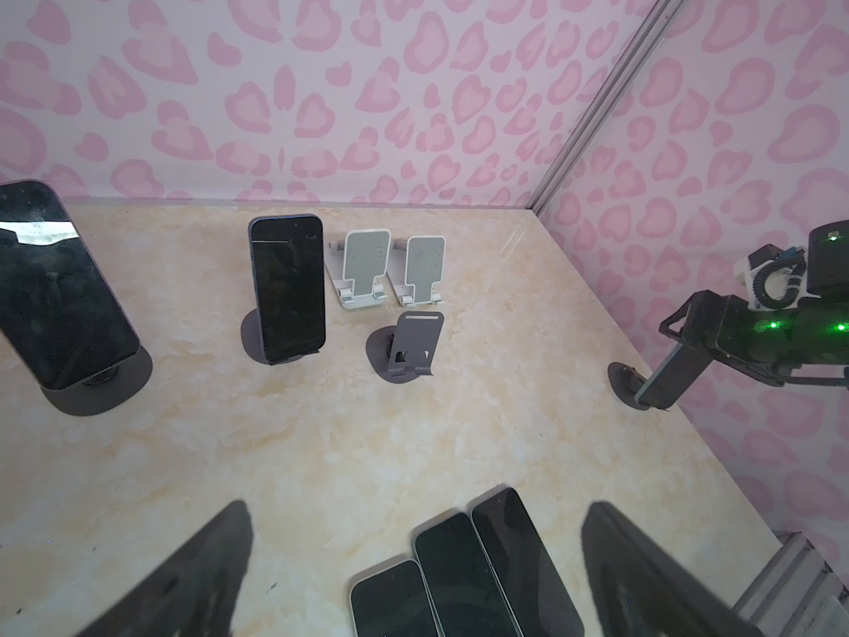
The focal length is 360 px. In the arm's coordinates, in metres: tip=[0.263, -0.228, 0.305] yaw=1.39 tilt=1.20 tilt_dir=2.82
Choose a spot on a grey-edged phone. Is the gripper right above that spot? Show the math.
Grey-edged phone: pixel (286, 240)
Where the gripper would land: (295, 610)
Offset right in the image ≈ -0.076 m
Offset up in the image ≈ 0.258 m
Image right, in the arm's axes = (cos(yaw), sin(yaw)) = (cos(1.39), sin(1.39)) = (0.180, 0.984)
Image up, in the arm's axes = (-sin(yaw), cos(yaw)) = (-0.984, 0.180)
Move = offset right × image right + offset up × image up = -0.076 × (0.180, 0.984) + 0.258 × (-0.984, 0.180) = (-0.268, -0.028) m
Target = tip + move = (0.263, -0.228) + (-0.268, -0.028) = (-0.005, -0.256) m
Length of the move = √((-0.268)² + (-0.028)²) = 0.269 m
Lined up (within 0.02 m)? 0.269 ≥ 0.02, so no
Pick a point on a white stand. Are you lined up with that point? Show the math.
White stand: pixel (353, 257)
Where the gripper would land: (295, 610)
Offset right in the image ≈ -0.003 m
Offset up in the image ≈ 0.341 m
Image right, in the arm's axes = (cos(yaw), sin(yaw)) = (cos(1.39), sin(1.39)) = (0.180, 0.984)
Image up, in the arm's axes = (-sin(yaw), cos(yaw)) = (-0.984, 0.180)
Move = offset right × image right + offset up × image up = -0.003 × (0.180, 0.984) + 0.341 × (-0.984, 0.180) = (-0.336, 0.058) m
Target = tip + move = (0.263, -0.228) + (-0.336, 0.058) = (-0.073, -0.170) m
Length of the move = √((-0.336)² + 0.058²) = 0.341 m
Lined up (within 0.02 m)? 0.341 ≥ 0.02, so no
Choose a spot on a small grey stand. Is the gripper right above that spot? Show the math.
Small grey stand: pixel (399, 346)
Where the gripper would land: (295, 610)
Offset right in the image ≈ 0.067 m
Offset up in the image ≈ 0.231 m
Image right, in the arm's axes = (cos(yaw), sin(yaw)) = (cos(1.39), sin(1.39)) = (0.180, 0.984)
Image up, in the arm's axes = (-sin(yaw), cos(yaw)) = (-0.984, 0.180)
Move = offset right × image right + offset up × image up = 0.067 × (0.180, 0.984) + 0.231 × (-0.984, 0.180) = (-0.215, 0.108) m
Target = tip + move = (0.263, -0.228) + (-0.215, 0.108) = (0.048, -0.120) m
Length of the move = √((-0.215)² + 0.108²) = 0.241 m
Lined up (within 0.02 m)? 0.241 ≥ 0.02, so no
